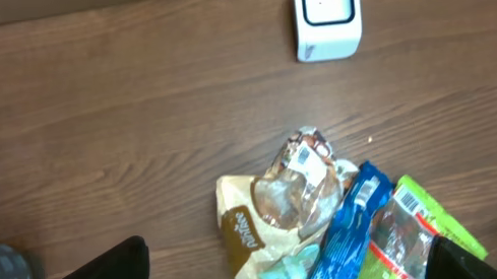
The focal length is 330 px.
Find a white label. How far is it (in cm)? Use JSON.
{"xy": [307, 163], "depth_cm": 42.2}
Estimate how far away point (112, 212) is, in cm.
44.9
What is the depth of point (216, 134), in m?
0.478
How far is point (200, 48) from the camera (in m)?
0.506
